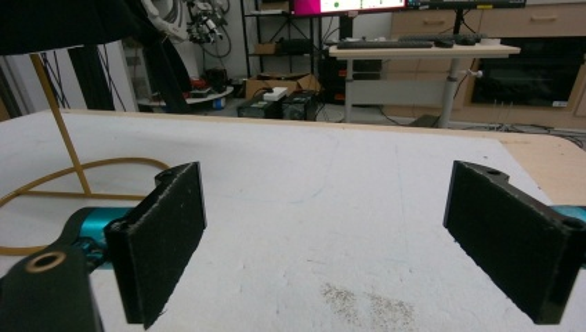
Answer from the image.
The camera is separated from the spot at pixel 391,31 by 233.7 cm.
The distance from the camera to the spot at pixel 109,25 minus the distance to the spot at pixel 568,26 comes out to -179.4 cm.
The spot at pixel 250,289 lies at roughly 18.0 cm from the camera.
